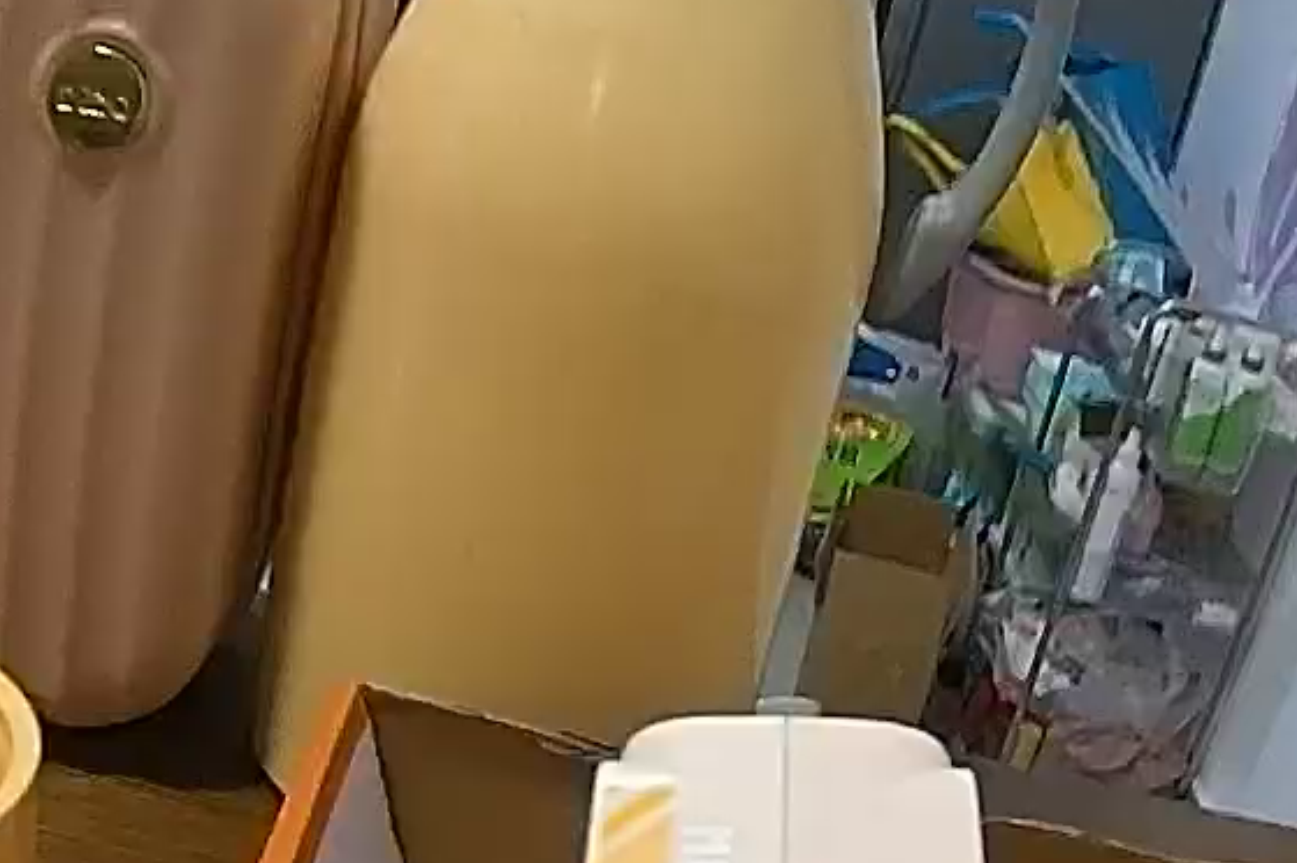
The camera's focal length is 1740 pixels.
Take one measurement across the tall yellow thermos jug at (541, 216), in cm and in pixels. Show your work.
True size ≈ 13.2 cm
Edge pixels: (350, 152), (853, 322)
Apparent size = √((853 - 350)² + (322 - 152)²) = 531 px
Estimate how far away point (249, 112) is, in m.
0.377
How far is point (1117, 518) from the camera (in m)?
2.105
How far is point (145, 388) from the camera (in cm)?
39.4
